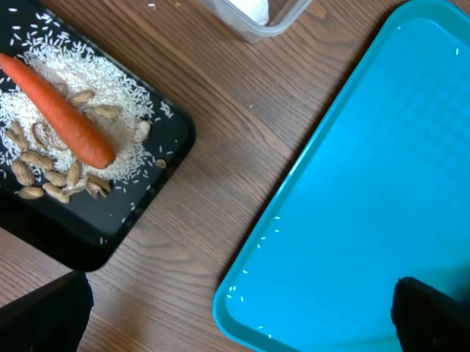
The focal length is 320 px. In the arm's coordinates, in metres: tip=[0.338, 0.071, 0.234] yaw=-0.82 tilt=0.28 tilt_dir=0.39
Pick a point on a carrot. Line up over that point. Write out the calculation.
Carrot: pixel (86, 141)
Going straight down, the gripper lands at: (219, 163)
Gap right in the picture ≈ -0.118 m
Gap up in the picture ≈ 0.026 m
Picture right, in the arm's axes = (cos(yaw), sin(yaw)) = (cos(-0.82), sin(-0.82)) = (0.682, -0.731)
Picture up, in the arm's axes = (-sin(yaw), cos(yaw)) = (0.731, 0.682)
Move = gap right × picture right + gap up × picture up = -0.118 × (0.682, -0.731) + 0.026 × (0.731, 0.682) = (-0.061, 0.104) m
New position = tip + move = (0.338, 0.071) + (-0.061, 0.104) = (0.277, 0.175) m
Length of the move = √((-0.061)² + 0.104²) = 0.121 m
Lined up before moving (within 0.02 m)? 0.121 ≥ 0.02, so no
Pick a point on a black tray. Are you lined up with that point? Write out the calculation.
Black tray: pixel (77, 231)
Going straight down, the gripper lands at: (219, 163)
Gap right in the picture ≈ -0.147 m
Gap up in the picture ≈ -0.071 m
Picture right, in the arm's axes = (cos(yaw), sin(yaw)) = (cos(-0.82), sin(-0.82)) = (0.682, -0.731)
Picture up, in the arm's axes = (-sin(yaw), cos(yaw)) = (0.731, 0.682)
Move = gap right × picture right + gap up × picture up = -0.147 × (0.682, -0.731) + (-0.071) × (0.731, 0.682) = (-0.152, 0.059) m
New position = tip + move = (0.338, 0.071) + (-0.152, 0.059) = (0.186, 0.130) m
Length of the move = √((-0.152)² + 0.059²) = 0.163 m
Lined up (within 0.02 m)? 0.163 ≥ 0.02, so no
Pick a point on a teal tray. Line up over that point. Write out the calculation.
Teal tray: pixel (414, 198)
Going straight down, the gripper lands at: (219, 163)
Gap right in the picture ≈ 0.216 m
Gap up in the picture ≈ -0.039 m
Picture right, in the arm's axes = (cos(yaw), sin(yaw)) = (cos(-0.82), sin(-0.82)) = (0.682, -0.731)
Picture up, in the arm's axes = (-sin(yaw), cos(yaw)) = (0.731, 0.682)
Move = gap right × picture right + gap up × picture up = 0.216 × (0.682, -0.731) + (-0.039) × (0.731, 0.682) = (0.119, -0.184) m
New position = tip + move = (0.338, 0.071) + (0.119, -0.184) = (0.457, -0.113) m
Length of the move = √(0.119² + (-0.184)²) = 0.219 m
Lined up before moving (within 0.02 m)? 0.219 ≥ 0.02, so no
